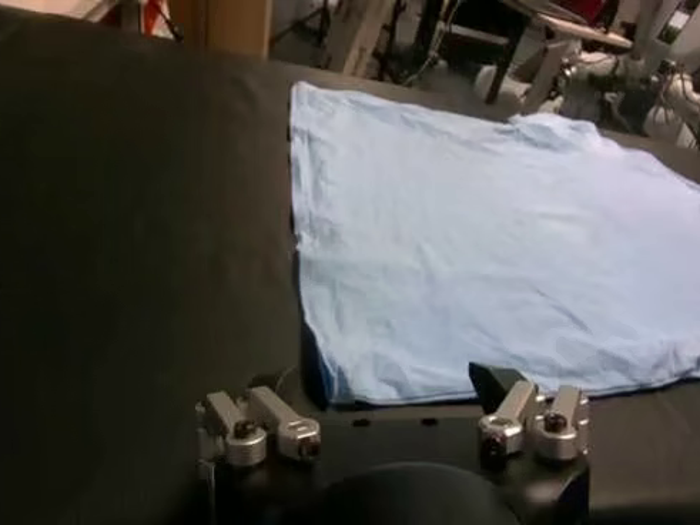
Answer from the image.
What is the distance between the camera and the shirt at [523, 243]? 41.7 cm
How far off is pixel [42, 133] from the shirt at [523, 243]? 42.3 cm
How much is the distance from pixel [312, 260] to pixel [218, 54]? 39.5 cm
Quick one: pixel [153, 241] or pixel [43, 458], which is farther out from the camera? Pixel [153, 241]
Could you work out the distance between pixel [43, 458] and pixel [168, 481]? 5.5 cm
